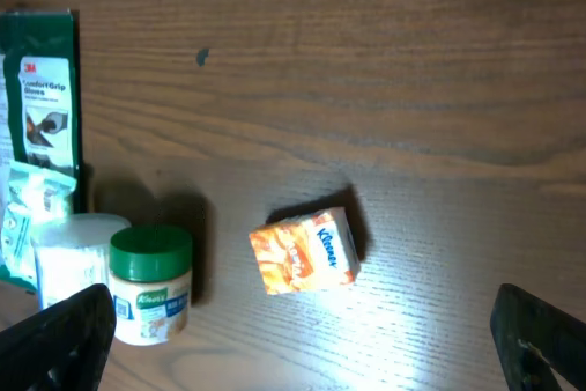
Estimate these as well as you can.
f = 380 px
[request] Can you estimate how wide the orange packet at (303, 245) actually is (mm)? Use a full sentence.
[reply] The physical width of the orange packet at (303, 245) comes out to 53 millimeters.
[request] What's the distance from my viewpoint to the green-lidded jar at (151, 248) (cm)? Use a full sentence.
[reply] From where the picture was taken, the green-lidded jar at (151, 248) is about 29.7 centimeters away.
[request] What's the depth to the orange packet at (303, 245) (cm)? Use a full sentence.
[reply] From the viewpoint of this photo, the orange packet at (303, 245) is 26.6 centimeters away.
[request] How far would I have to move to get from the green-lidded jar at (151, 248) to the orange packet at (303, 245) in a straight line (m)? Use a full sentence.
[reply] Taking depth into account, the green-lidded jar at (151, 248) and the orange packet at (303, 245) are 0.124 meters apart.
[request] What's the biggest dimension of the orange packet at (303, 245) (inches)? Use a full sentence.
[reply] From one end to the other, the orange packet at (303, 245) is roughly 2.9 inches.
